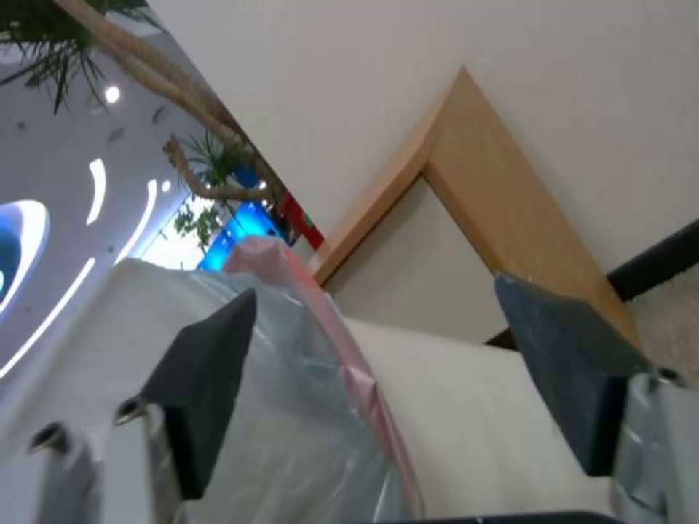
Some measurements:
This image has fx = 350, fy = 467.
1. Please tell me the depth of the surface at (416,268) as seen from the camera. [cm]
Maybe 37.7 centimetres.
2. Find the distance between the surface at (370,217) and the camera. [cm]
Somewhere near 34.8 centimetres.
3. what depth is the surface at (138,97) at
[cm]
384.5 centimetres from the camera.
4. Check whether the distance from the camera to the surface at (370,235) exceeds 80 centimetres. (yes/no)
no
